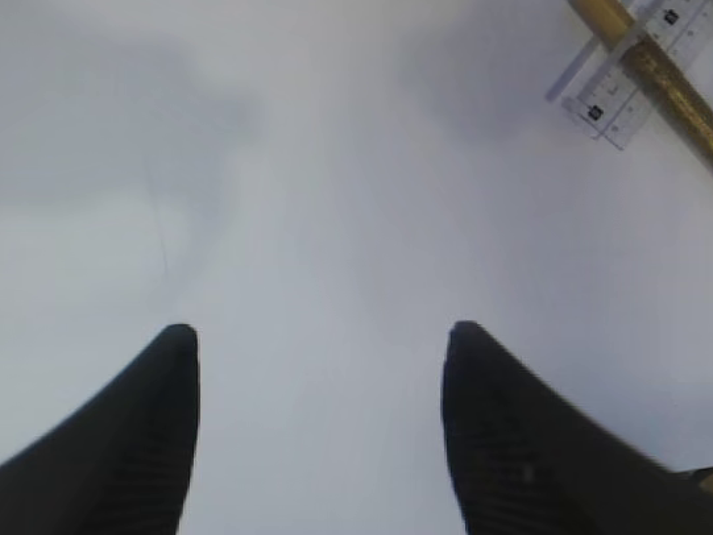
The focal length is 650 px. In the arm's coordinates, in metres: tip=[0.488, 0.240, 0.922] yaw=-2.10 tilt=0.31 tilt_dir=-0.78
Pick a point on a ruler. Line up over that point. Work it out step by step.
Ruler: at (670, 0)
Going straight down, the gripper lands at: (287, 248)
Error right in the image: about 0.158 m
Error up in the image: about 0.104 m
Image right, in the arm's axes = (cos(yaw), sin(yaw)) = (cos(-2.10), sin(-2.10)) = (-0.505, -0.863)
Image up, in the arm's axes = (-sin(yaw), cos(yaw)) = (0.863, -0.505)
Move = error right * image right + error up * image up = 0.158 * (-0.505, -0.863) + 0.104 * (0.863, -0.505) = (0.010, -0.189) m
Goal = tip + move = (0.488, 0.240) + (0.010, -0.189) = (0.498, 0.051) m
Length of the move = sqrt(0.010^2 + (-0.189)^2) = 0.189 m
Lined up before moving (within 0.02 m)? 0.189 >= 0.02, so no
